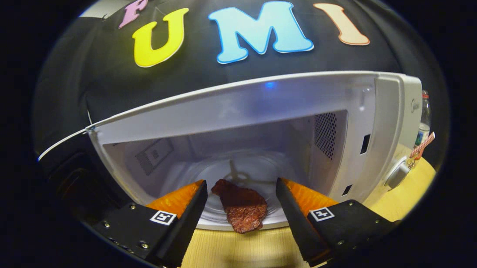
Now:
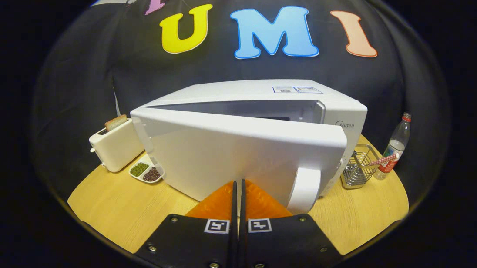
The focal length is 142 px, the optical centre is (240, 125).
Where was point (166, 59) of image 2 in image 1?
[139, 74]
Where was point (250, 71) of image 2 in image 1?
[239, 76]
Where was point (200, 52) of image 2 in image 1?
[177, 61]
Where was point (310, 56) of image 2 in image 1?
[305, 50]
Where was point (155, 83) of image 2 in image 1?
[130, 104]
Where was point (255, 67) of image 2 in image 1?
[243, 71]
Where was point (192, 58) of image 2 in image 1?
[169, 69]
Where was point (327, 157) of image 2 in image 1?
moved
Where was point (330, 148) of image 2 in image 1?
moved
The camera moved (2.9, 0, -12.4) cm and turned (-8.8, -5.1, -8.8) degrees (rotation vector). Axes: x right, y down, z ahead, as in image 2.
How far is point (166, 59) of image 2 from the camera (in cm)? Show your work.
Same point in image 1: (139, 74)
Lens distortion: too large to triangulate
Depth by eye ≈ 56.8 cm
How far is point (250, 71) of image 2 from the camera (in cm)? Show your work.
Same point in image 1: (239, 76)
Lens distortion: too large to triangulate
Depth by eye ≈ 53.9 cm
